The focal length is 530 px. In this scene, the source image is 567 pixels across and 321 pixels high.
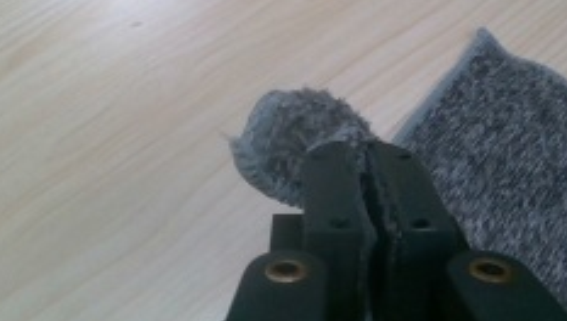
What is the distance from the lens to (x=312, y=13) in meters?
0.300

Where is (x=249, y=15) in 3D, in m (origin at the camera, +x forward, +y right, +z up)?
(0.297, -0.019, 0.082)

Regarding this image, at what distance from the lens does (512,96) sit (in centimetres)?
27.5

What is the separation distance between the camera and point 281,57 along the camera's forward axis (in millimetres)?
284

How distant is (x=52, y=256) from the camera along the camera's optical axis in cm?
22.9

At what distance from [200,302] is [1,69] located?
163 mm

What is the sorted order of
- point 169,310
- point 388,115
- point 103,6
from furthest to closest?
1. point 103,6
2. point 388,115
3. point 169,310

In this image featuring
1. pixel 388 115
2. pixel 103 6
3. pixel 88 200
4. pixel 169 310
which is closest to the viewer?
pixel 169 310

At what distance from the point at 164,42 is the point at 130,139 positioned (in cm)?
6.2

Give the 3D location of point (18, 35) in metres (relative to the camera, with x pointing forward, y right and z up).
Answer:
(0.286, -0.143, 0.068)

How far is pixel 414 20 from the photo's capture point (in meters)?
0.299

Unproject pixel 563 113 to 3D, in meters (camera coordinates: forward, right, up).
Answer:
(0.270, 0.147, 0.025)

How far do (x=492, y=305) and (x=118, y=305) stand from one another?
0.188 m

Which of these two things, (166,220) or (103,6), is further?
(103,6)

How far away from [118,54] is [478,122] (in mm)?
192

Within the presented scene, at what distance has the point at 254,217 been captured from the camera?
239mm

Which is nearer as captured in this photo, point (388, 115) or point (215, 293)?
point (215, 293)

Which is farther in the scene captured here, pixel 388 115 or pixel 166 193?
pixel 388 115

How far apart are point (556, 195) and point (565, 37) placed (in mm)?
105

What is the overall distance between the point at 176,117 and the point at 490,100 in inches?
6.41

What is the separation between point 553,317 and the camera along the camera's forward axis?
0.060 m

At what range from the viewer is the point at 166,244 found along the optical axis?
0.233 m

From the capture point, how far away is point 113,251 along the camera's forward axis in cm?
23.1
